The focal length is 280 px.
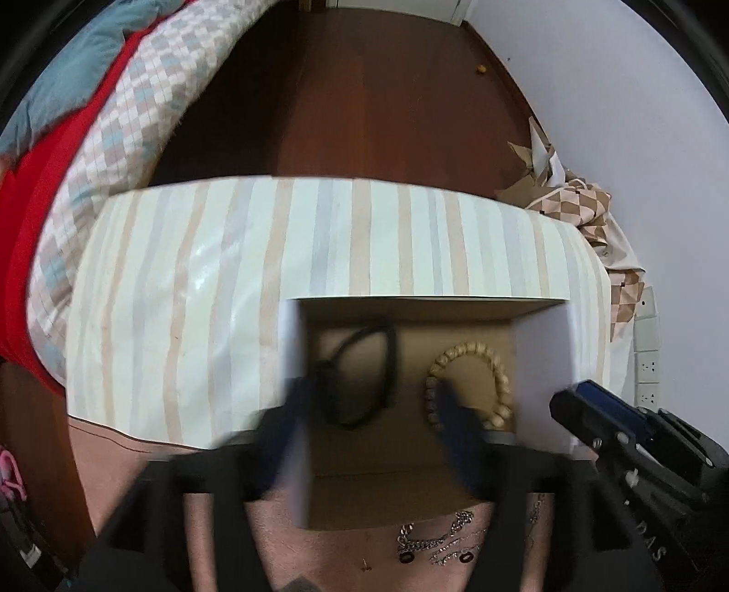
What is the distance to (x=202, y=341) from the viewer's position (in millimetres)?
179

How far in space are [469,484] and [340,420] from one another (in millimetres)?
126

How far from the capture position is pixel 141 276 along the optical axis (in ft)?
0.596

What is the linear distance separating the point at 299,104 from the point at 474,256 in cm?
90.2

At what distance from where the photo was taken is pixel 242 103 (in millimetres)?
760

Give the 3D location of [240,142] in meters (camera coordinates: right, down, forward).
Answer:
(-0.386, -0.483, 0.718)

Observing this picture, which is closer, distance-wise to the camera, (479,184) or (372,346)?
(372,346)

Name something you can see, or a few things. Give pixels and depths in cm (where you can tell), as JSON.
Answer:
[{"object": "open cardboard box", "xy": [411, 305], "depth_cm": 15.4}, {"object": "cream bead bracelet", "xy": [475, 361]}]

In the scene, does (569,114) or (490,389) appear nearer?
(490,389)

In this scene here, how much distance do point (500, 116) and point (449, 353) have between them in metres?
1.203

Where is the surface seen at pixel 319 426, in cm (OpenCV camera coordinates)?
(-3.1, 8.9, 17.7)

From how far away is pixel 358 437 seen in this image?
0.586ft

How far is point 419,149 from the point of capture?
0.794m

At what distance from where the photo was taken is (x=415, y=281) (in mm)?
211

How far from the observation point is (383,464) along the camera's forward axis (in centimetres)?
17.6

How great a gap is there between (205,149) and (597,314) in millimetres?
1012

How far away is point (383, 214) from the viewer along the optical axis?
21.9 cm

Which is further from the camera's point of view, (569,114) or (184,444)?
(569,114)
